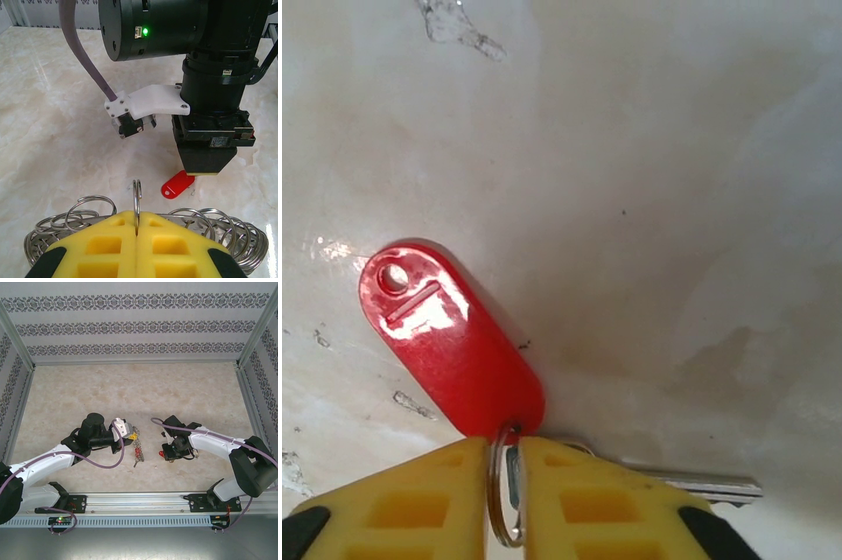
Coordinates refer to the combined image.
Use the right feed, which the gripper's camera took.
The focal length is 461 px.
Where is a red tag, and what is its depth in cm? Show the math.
Position in the image: (450, 340)
Endpoints: (383, 249), (505, 424)
Apparent size = √((505 - 383)² + (424 - 249)²) = 213 px
Physical size ≈ 4.5 cm
Distance = focal length · physical size / apparent size = 461 · 4.5 / 213 = 9.7 cm
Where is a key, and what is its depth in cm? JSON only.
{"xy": [689, 480], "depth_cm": 9.7}
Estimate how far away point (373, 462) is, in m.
0.113
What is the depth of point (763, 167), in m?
0.073
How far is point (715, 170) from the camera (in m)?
0.074
